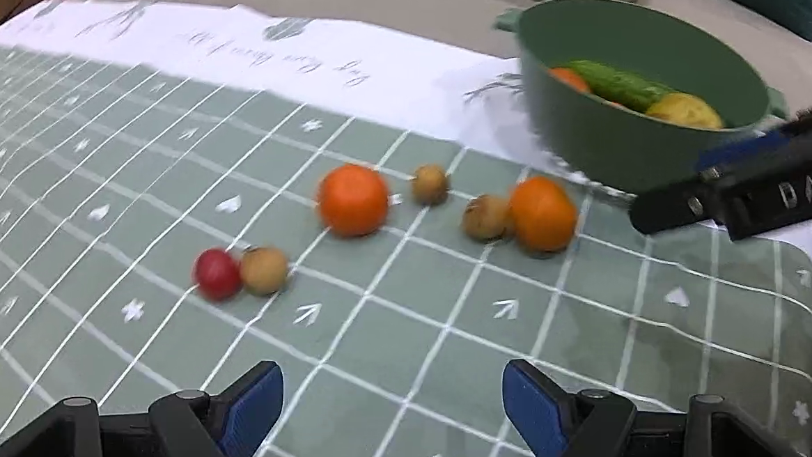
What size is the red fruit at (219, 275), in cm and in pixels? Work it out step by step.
Actual size ~ 2.9 cm
Opposite edges: (204, 251), (232, 296)
Size in pixels = sqrt((232 - 204)**2 + (296 - 251)**2) = 53 px
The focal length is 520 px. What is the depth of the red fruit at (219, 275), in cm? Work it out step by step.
Depth = focal length * actual size / size in pixels = 520 * 2.9 / 53 = 28.5 cm
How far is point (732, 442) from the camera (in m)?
0.076
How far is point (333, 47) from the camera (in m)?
0.477
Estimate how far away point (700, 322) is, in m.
0.257
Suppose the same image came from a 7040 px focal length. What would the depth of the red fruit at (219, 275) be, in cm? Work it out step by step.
Depth = focal length * actual size / size in pixels = 7040 * 2.9 / 53 = 385.2 cm
